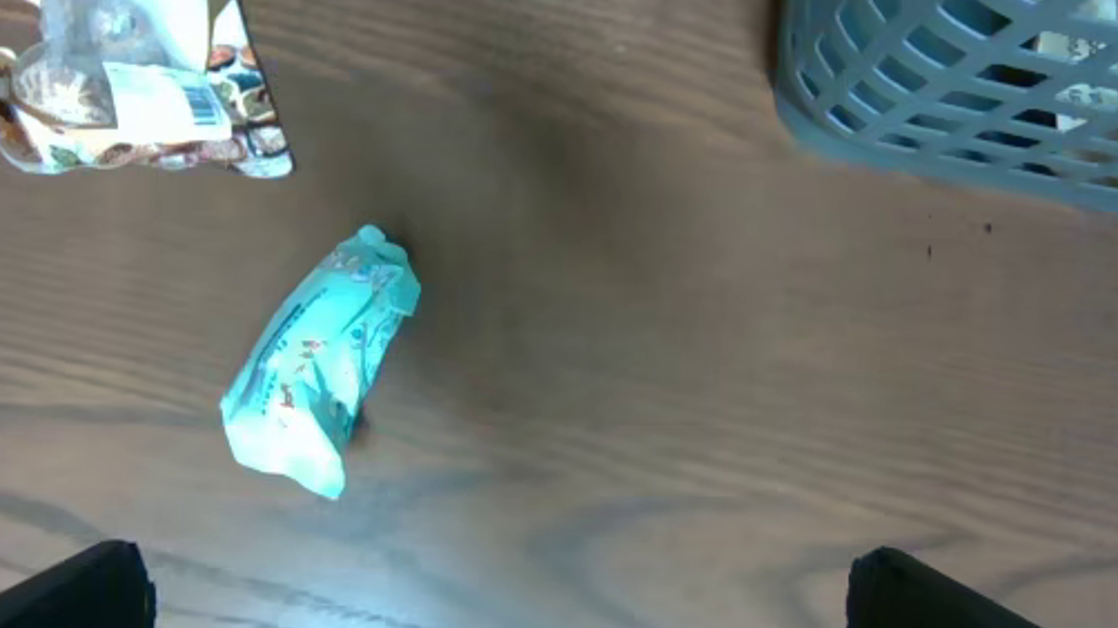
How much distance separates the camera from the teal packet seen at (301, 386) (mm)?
291
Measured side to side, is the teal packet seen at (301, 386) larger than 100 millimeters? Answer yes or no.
No
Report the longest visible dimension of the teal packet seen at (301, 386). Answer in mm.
126
